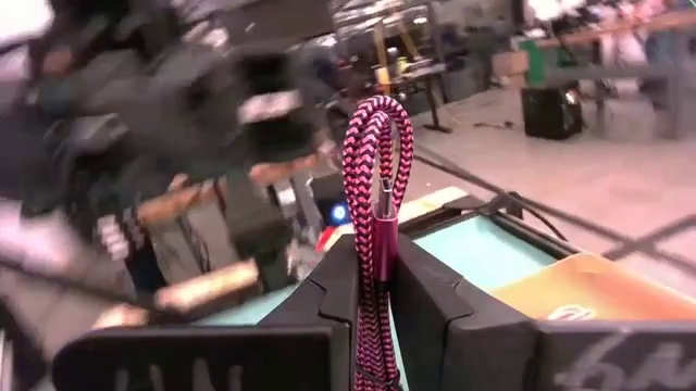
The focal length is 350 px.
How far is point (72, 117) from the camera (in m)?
0.176
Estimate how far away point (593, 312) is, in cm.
35.8
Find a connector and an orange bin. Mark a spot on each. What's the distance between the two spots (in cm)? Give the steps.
Connector: at (385, 226), depth: about 9.1 cm
Orange bin: at (585, 288), depth: about 38.1 cm
Offset across the image: about 27.1 cm
Depth offset = 38.1 - 9.1 = 29.0 cm
Straight-line distance = sqrt(offset across the image^2 + depth offset^2) = sqrt(27.1^2 + 29.0^2) = 39.7 cm
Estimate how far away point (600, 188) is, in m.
2.189
